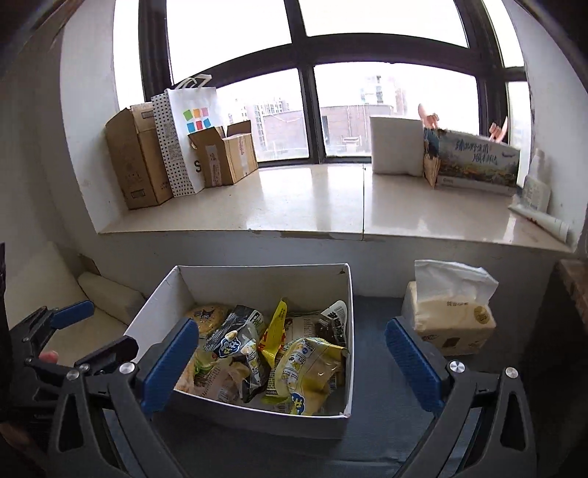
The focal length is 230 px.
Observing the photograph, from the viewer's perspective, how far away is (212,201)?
602mm

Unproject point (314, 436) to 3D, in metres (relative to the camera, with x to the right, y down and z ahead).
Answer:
(0.028, 0.210, 0.198)

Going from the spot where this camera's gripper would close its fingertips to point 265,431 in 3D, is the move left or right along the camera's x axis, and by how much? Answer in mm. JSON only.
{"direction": "left", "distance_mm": 30}

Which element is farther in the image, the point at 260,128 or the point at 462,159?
the point at 260,128

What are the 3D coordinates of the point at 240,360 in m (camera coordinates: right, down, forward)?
(-0.056, 0.120, 0.232)

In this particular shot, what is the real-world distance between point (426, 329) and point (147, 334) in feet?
1.27

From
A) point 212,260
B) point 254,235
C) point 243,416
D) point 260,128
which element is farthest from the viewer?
point 260,128

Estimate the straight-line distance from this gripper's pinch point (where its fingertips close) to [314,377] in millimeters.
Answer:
115

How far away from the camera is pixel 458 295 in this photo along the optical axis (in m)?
0.24

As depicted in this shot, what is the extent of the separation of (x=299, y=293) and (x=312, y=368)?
0.14 metres

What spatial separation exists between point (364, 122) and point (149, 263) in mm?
881

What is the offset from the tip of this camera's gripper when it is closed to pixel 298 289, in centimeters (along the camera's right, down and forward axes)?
(1.1, 1.5, 20.4)

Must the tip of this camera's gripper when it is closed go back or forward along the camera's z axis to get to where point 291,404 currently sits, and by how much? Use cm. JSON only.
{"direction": "forward", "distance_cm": 6.1}

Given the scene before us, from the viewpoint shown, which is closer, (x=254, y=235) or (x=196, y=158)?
(x=254, y=235)

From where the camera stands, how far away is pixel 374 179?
57.8 centimetres

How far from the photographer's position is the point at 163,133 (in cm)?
60.5

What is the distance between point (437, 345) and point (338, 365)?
0.531 ft

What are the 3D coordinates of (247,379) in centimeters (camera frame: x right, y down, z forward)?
(-4.8, 14.0, 22.4)

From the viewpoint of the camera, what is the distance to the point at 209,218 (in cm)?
49.4

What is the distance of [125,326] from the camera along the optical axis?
0.75m

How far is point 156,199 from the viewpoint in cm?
68.4

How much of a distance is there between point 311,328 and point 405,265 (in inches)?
7.47

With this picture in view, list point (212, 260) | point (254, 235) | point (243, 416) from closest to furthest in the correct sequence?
point (243, 416) < point (254, 235) < point (212, 260)

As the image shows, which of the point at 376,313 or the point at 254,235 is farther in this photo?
the point at 254,235

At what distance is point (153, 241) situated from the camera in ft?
1.70

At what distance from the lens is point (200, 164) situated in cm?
71.2

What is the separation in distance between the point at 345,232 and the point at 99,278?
3.695 feet
